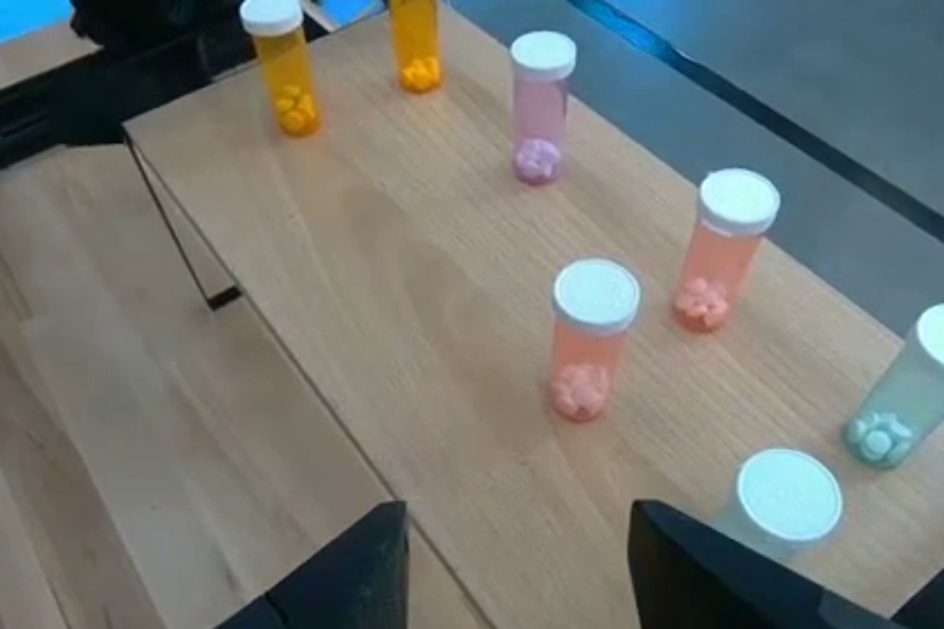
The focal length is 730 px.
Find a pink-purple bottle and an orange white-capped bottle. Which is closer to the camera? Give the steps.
Pink-purple bottle: pixel (545, 52), depth ≈ 29.3 cm
Orange white-capped bottle: pixel (594, 290), depth ≈ 22.5 cm
Compare the depths: 22.5 < 29.3
Closer: orange white-capped bottle
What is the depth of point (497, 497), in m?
0.257
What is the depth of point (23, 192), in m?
0.575
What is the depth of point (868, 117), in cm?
183.8
